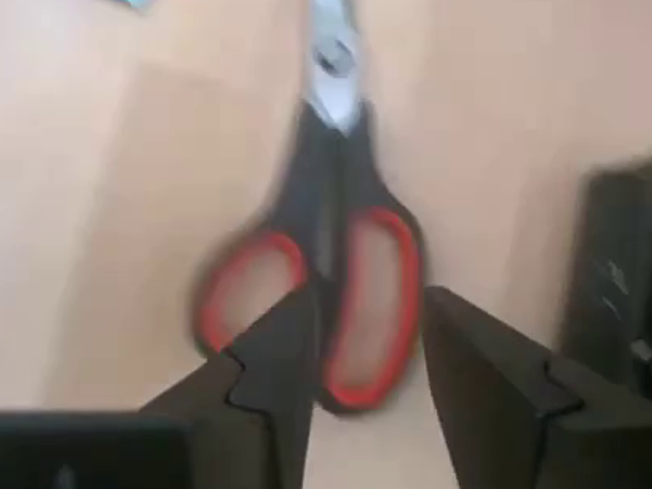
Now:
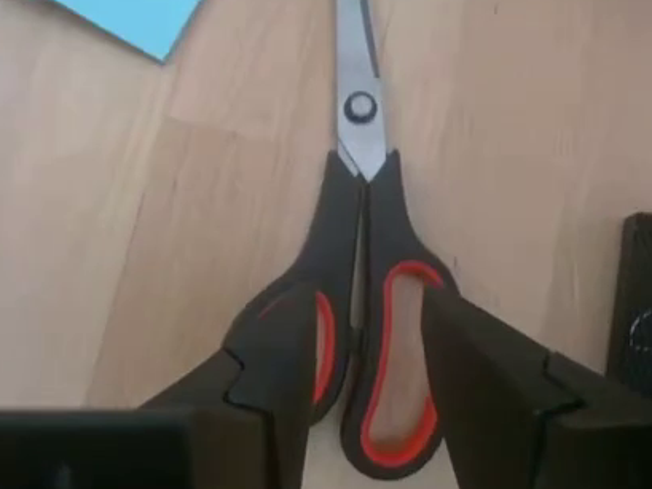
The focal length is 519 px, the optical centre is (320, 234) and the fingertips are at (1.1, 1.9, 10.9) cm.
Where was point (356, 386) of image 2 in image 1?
[324, 331]
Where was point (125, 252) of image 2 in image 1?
[95, 193]
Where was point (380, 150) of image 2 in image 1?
[353, 102]
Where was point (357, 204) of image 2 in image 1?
[331, 155]
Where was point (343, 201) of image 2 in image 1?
[315, 149]
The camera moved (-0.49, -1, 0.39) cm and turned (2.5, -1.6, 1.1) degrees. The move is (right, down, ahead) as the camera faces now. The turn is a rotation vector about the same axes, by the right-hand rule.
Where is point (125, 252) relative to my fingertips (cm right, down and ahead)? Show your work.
Same point in image 1: (95, 193)
Lens distortion: small
Corrected for the turn = (95, 193) rotated by (-2.5, 1.6, -1.1) degrees = (112, 220)
Parallax in y = 220 − 252 = -32 px
Pixels from centre = 220 − 234 = -14 px
Depth = (focal length × move down − pixels from centre × move ahead) / parallax = (519 × (-1) − (-14) × 0.39) / (-32) = (-519 − (-5.46)) / (-32) = -513.54 / (-32) = 16.0 cm
Right of the camera = (x − centre x) × depth / focal length = (125 − 320) × 16.0 / 519 = -6.0 cm
Down from the camera = (y − centre y) × depth / focal length = (252 − 234) × 16.0 / 519 = 0.6 cm
Offset = (right, down, depth) − fingertips = (-6.0, 0.6, 16.0) − (1.1, 1.9, 10.9) = (-7.1, -1.3, 5.1) cm
If I closed now, would that point be between the fingertips? no
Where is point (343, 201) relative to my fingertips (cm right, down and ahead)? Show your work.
Same point in image 1: (315, 149)
Lens distortion: small
Corrected for the turn = (315, 149) rotated by (-2.5, 1.6, -1.1) degrees = (328, 172)
Parallax in y = 172 − 201 = -29 px
Pixels from centre = 172 − 234 = -62 px
Depth = (focal length × move down − pixels from centre × move ahead) / parallax = (519 × (-1) − (-62) × 0.39) / (-29) = (-519 − (-24.18)) / (-29) = -494.82 / (-29) = 17.1 cm
Right of the camera = (x − centre x) × depth / focal length = (343 − 320) × 17.1 / 519 = 0.8 cm
Down from the camera = (y − centre y) × depth / focal length = (201 − 234) × 17.1 / 519 = -1.1 cm
Offset = (right, down, depth) − fingertips = (0.8, -1.1, 17.1) − (1.1, 1.9, 10.9) = (-0.3, -3.0, 6.2) cm
If I closed now, would that point be between the fingertips? no
